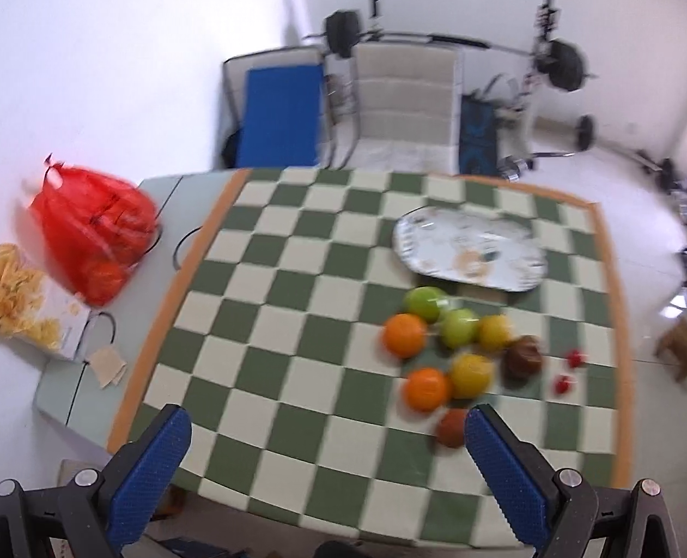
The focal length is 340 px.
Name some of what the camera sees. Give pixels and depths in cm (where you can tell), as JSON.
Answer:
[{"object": "snack box", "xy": [19, 304]}, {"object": "red plastic bag", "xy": [92, 230], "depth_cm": 53.5}]

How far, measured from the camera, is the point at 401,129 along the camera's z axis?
1263 millimetres

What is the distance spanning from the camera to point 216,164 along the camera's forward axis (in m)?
1.240

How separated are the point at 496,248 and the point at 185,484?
68.0cm

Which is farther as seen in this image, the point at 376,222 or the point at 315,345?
the point at 376,222

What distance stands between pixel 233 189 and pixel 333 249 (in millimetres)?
320

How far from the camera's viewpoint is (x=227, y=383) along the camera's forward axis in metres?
0.499

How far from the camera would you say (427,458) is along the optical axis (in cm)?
41.3

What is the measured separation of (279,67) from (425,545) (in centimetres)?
142.9

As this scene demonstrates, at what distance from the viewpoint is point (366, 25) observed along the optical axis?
5.351 ft

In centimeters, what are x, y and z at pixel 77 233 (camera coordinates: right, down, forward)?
(-52.9, -10.6, 51.2)

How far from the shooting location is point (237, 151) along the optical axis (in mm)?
1255

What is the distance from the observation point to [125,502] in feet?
0.198

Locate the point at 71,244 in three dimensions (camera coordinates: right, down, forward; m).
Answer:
(-0.567, -0.088, 0.528)

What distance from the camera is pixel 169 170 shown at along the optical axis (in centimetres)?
97.1

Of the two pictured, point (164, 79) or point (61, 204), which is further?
point (164, 79)

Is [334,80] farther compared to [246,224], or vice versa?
[334,80]

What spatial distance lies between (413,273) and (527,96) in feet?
6.561
